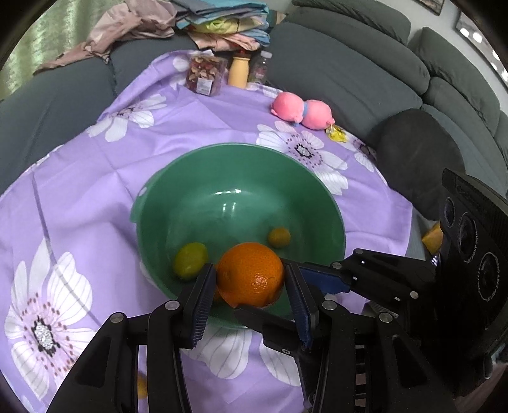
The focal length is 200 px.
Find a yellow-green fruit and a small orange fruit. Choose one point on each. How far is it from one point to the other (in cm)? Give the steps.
Yellow-green fruit: at (190, 264), depth: about 18.6 cm
Small orange fruit: at (278, 237), depth: about 23.5 cm
Gap in the image plane: about 9.7 cm
Depth gap = 23.5 - 18.6 = 4.9 cm
Distance = sqrt(gap in the image plane^2 + depth gap^2) = sqrt(9.7^2 + 4.9^2) = 10.9 cm
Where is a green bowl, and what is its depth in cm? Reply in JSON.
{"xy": [241, 152], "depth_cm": 23.5}
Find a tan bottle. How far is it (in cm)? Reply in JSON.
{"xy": [240, 68], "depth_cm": 51.2}
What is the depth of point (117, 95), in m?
0.353
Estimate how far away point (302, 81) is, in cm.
52.9
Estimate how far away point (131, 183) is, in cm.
24.4
